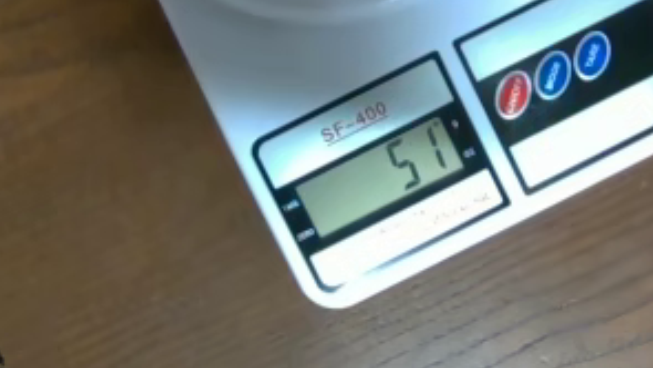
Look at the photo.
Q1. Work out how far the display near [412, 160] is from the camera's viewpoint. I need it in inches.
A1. 9 in

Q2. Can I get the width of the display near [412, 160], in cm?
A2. 2 cm

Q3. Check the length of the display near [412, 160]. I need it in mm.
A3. 51 mm

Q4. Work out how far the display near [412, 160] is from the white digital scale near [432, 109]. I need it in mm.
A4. 18 mm

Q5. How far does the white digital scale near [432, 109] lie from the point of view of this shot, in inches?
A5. 9 in

